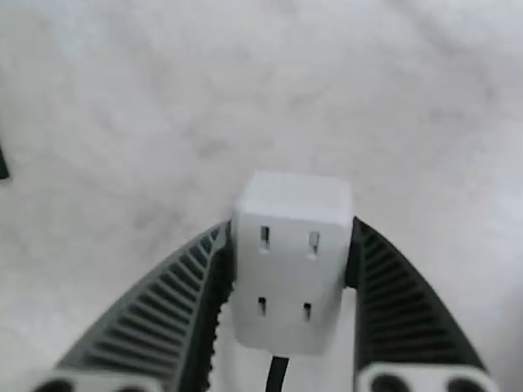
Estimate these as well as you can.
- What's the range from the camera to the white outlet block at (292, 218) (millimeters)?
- 106 millimeters.
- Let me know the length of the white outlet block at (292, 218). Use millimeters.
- 49 millimeters.
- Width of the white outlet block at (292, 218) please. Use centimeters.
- 2.7 centimeters.
